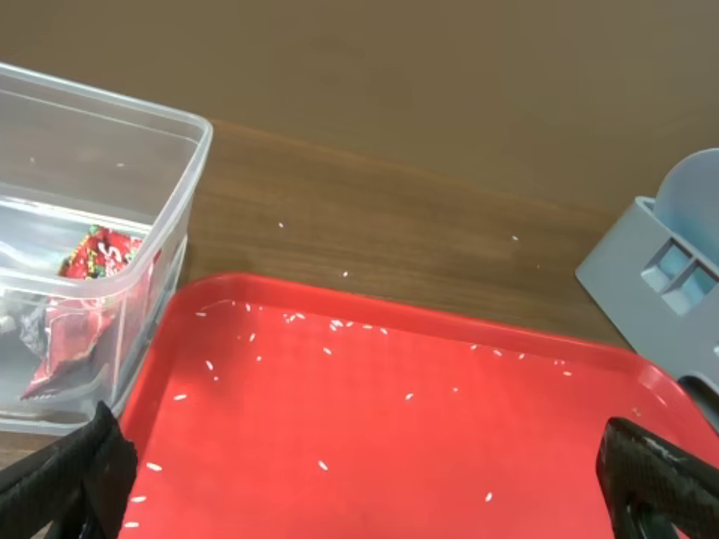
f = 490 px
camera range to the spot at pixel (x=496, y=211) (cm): 59.7
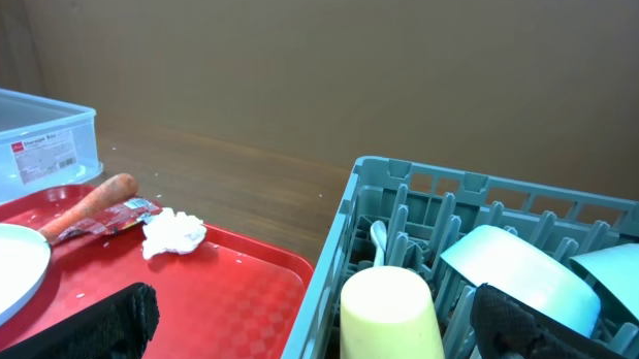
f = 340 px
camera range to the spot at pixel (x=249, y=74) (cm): 63.7
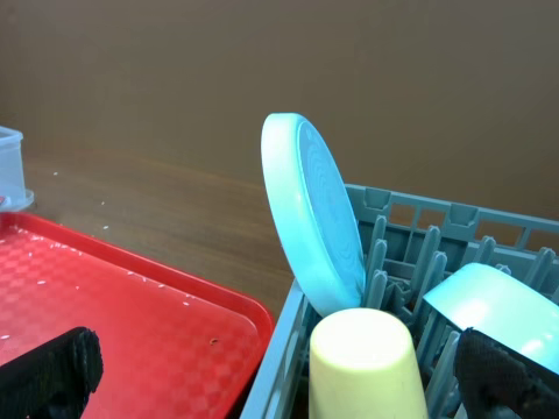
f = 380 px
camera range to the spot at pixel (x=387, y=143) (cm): 57.4
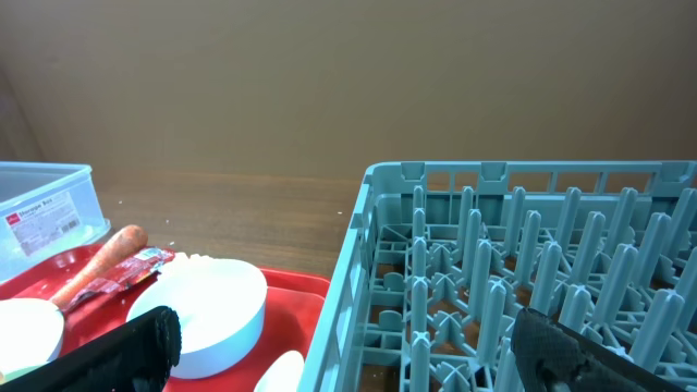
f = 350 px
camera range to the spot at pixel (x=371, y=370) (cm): 29.0
